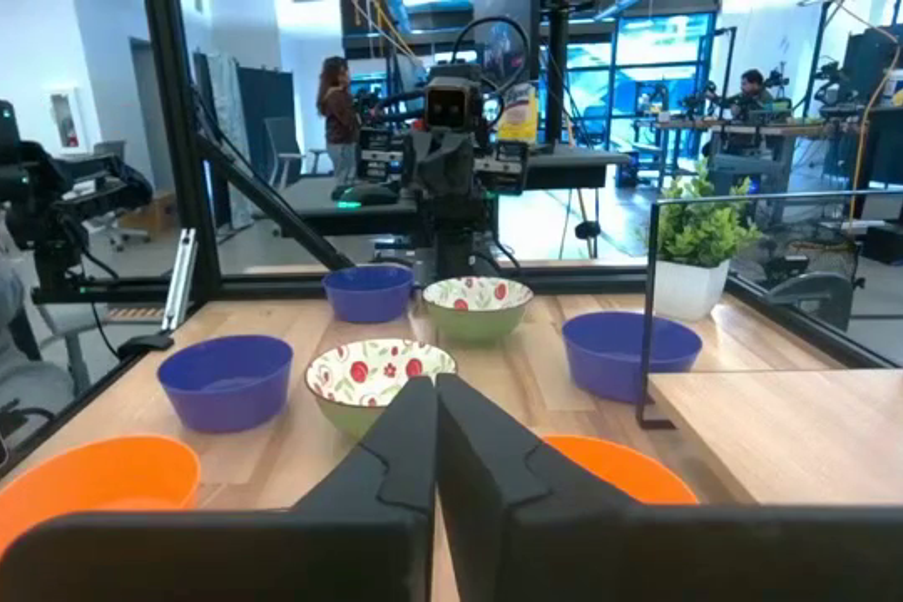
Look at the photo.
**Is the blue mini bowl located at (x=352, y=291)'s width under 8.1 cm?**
Nope.

